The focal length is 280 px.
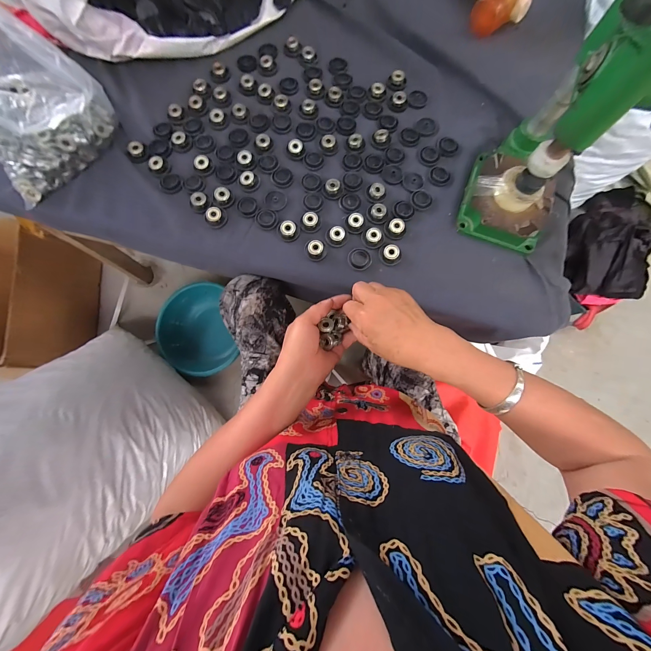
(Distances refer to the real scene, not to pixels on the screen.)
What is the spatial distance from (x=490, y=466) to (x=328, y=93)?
2.974 feet

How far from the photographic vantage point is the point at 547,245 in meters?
0.42

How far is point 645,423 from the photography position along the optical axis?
0.86 m

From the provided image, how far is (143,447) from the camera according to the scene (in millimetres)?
562

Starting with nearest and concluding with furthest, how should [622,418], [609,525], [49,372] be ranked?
[609,525] < [49,372] < [622,418]

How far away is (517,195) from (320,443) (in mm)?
416

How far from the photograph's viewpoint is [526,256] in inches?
16.51

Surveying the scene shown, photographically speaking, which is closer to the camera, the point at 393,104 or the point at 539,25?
the point at 393,104

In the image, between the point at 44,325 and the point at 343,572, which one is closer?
the point at 343,572

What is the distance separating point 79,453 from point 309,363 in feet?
1.45

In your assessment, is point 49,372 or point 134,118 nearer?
point 134,118

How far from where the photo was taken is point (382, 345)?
11.88 inches

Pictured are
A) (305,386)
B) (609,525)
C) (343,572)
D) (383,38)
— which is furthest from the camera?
(383,38)

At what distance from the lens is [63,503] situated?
0.43 metres

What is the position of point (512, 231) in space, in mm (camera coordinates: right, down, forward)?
(265, -133, 399)

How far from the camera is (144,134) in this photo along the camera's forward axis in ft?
1.50

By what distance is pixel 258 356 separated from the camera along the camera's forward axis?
46.7cm

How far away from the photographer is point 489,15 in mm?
482

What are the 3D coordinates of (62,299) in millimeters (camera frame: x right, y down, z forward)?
(-746, -75, 801)

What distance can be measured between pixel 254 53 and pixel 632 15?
515 mm

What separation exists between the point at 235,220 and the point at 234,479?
0.35m

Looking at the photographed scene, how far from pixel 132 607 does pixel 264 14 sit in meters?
0.81

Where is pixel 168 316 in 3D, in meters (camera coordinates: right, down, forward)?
(-0.460, -0.025, 0.827)
